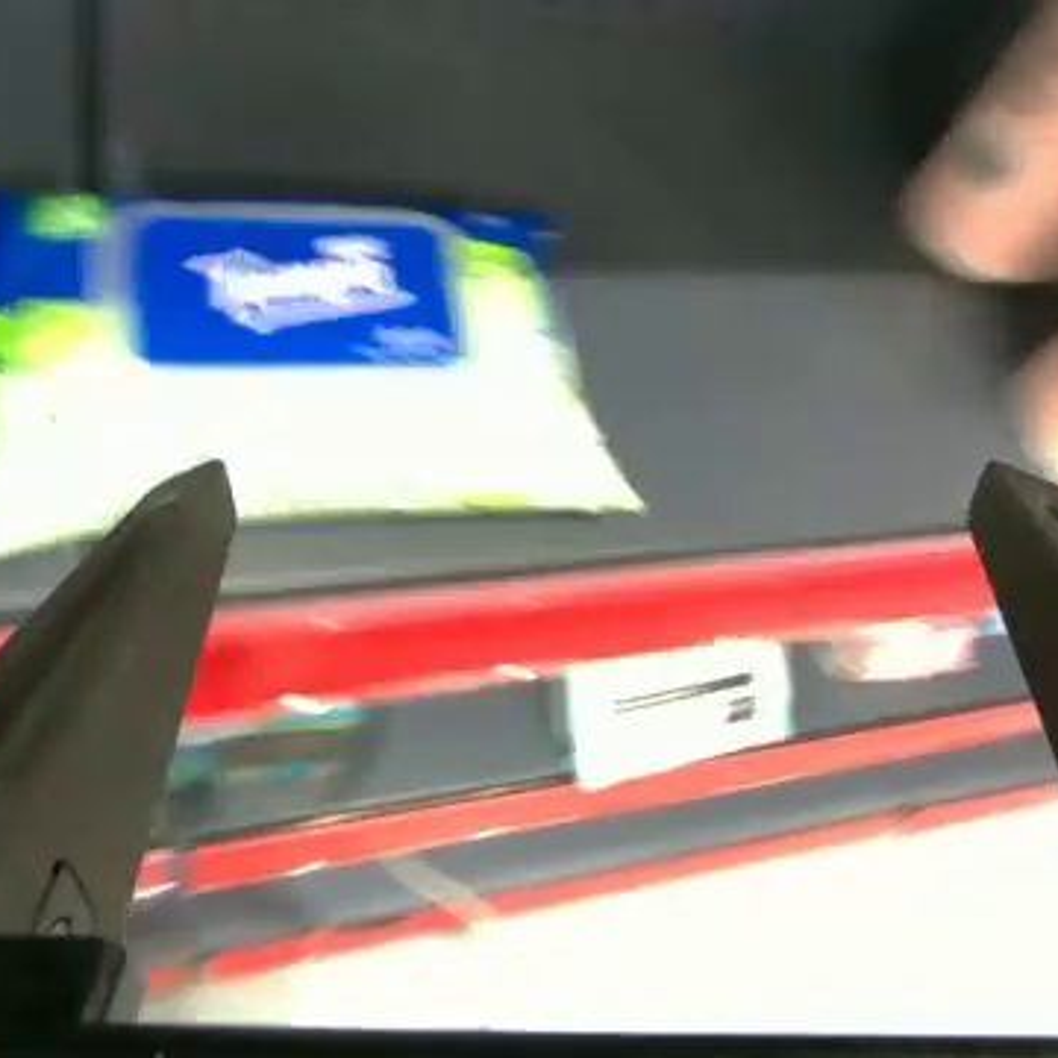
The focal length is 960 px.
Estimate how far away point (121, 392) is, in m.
0.261
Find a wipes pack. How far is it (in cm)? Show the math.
Position in the image: (312, 342)
Edges: (279, 518), (293, 204)
Apparent size = √((293 - 279)² + (518 - 204)²) = 314 px
Actual size ≈ 9.9 cm
Depth = focal length × actual size / apparent size = 960 × 9.9 / 314 = 30.3 cm
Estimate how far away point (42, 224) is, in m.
0.290
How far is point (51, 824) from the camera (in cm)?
7.6
